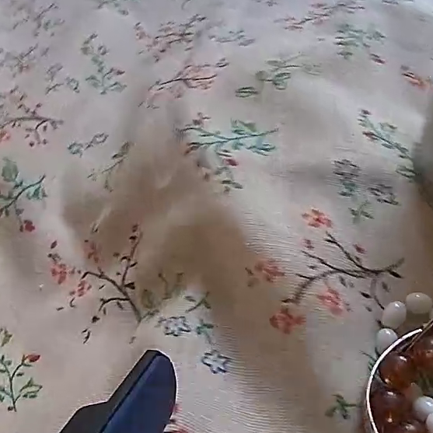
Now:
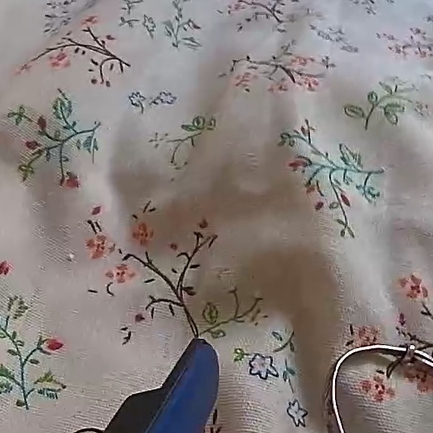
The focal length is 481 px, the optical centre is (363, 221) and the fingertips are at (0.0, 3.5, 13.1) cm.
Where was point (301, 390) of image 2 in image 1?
[222, 341]
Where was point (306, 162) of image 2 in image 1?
[195, 145]
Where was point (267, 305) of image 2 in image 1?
[186, 276]
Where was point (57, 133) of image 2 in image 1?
[10, 193]
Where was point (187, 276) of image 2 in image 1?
[128, 274]
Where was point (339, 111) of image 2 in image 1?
[232, 96]
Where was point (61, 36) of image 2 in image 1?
[4, 118]
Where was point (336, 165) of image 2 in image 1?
[226, 138]
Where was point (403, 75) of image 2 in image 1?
[294, 47]
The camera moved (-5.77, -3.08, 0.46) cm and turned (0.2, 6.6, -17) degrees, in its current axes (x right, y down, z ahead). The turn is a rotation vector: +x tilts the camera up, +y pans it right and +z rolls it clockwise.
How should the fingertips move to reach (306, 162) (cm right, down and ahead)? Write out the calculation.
Same point in image 1: (195, 145)
Lens distortion: large, but it mostly cancels out here
Corrected for the turn = (195, 145) rotated by (-0.2, -6.6, 17) degrees = (162, 87)
Shift in x = 162 - 306 = -144 px
Pixels from centre = 162 - 363 = -201 px
Depth = (focal length * move right - pixels from centre * move ahead) / shift = (481 * (-5.77) - (-201) * 0.46) / (-144) = (-2775.37 - (-92.46)) / (-144) = -2682.91 / (-144) = 18.6 cm
Right of the camera = (x - centre x) * depth / focal length = (306 - 363) * 18.6 / 481 = -2.2 cm
Down from the camera = (y - centre y) * depth / focal length = (162 - 221) * 18.6 / 481 = -2.3 cm
From the fingertips = (right, down, depth) - fingertips = (-2.2, -2.3, 18.6) - (0.0, 3.5, 13.1) = (-2.2, -5.8, 5.5) cm
Between the fingers? no
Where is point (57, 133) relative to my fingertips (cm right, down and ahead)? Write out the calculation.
Same point in image 1: (10, 193)
Lens distortion: too large to triangulate
Depth by eye: about 16.4 cm
Right of the camera: about -12.4 cm
Down from the camera: about -3.6 cm
From the fingertips = (right, down, depth) - fingertips = (-12.4, -3.6, 16.4) - (0.0, 3.5, 13.1) = (-12.4, -7.1, 3.3) cm
Between the fingers? no
